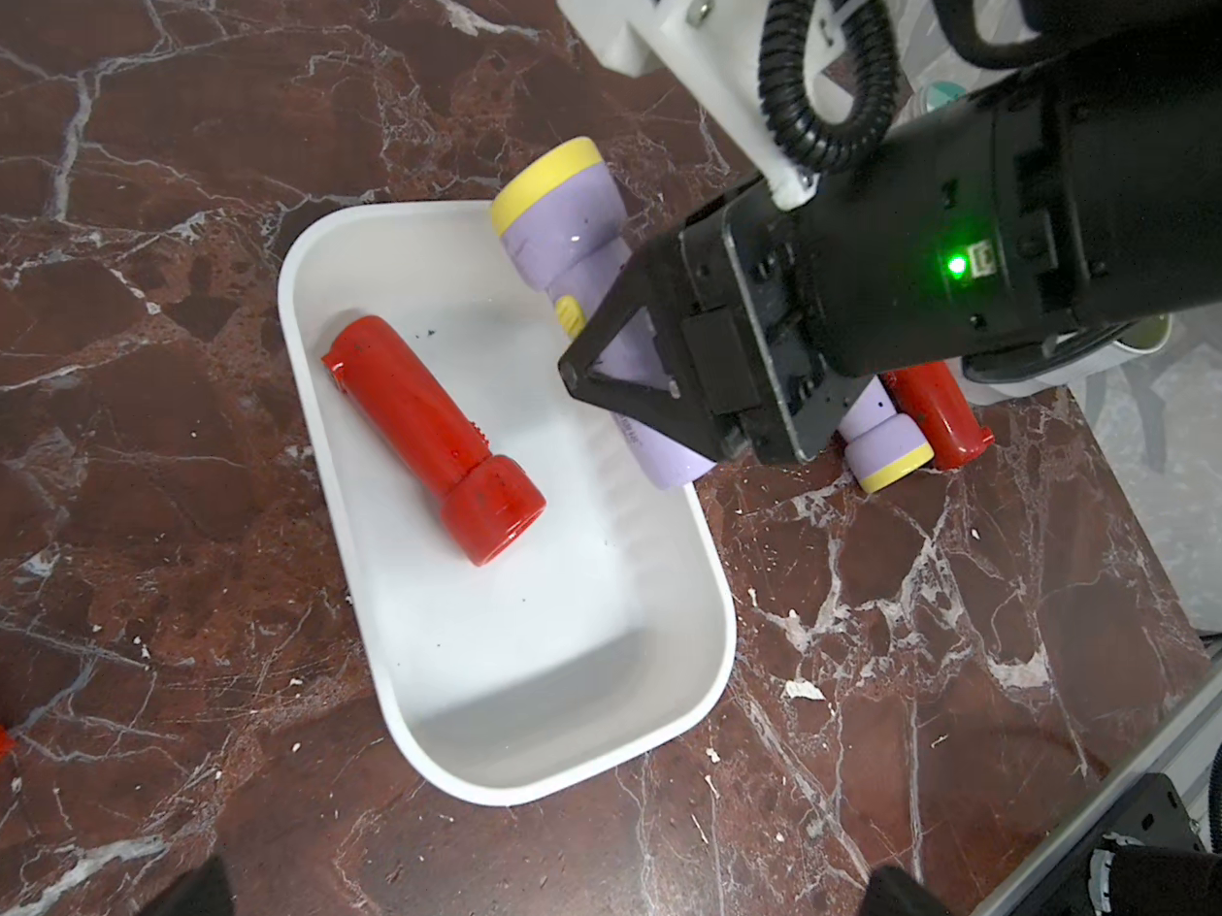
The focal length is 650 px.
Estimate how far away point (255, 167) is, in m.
0.35
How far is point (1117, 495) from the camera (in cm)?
55.4
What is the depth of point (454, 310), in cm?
36.1
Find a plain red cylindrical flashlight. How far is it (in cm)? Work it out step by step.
Pixel: (491, 500)
Edge pixels: (342, 330), (516, 538)
Apparent size = sqrt((516 - 342)^2 + (538 - 330)^2) = 271 px
Physical size: about 12.1 cm
Depth = focal length * physical size / apparent size = 650 * 12.1 / 271 = 29.0 cm
